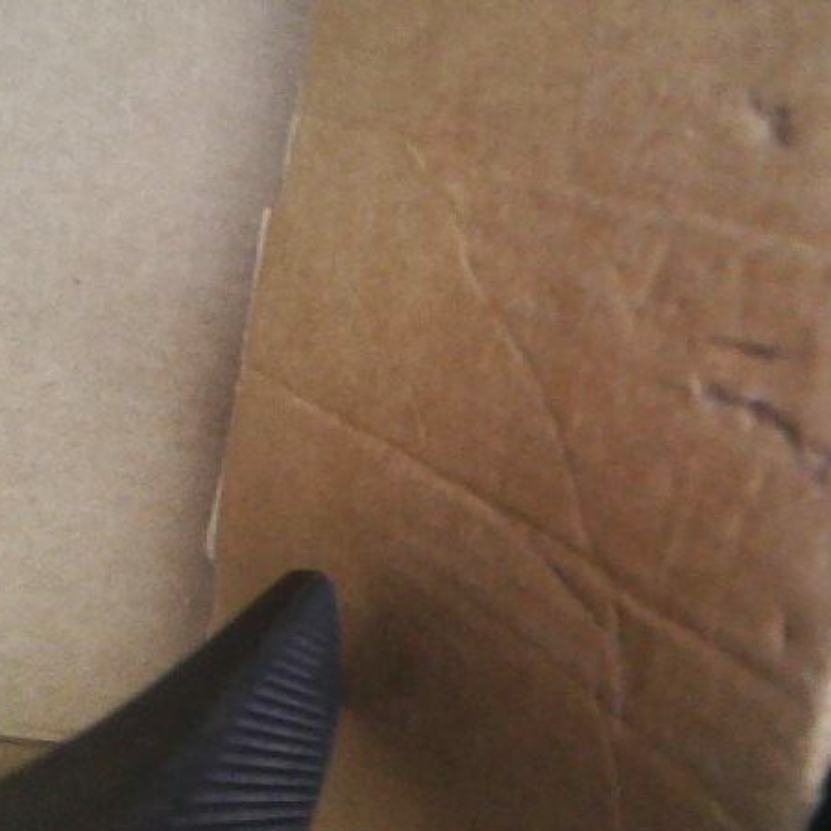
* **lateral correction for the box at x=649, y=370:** right
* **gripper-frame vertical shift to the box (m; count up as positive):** +0.04
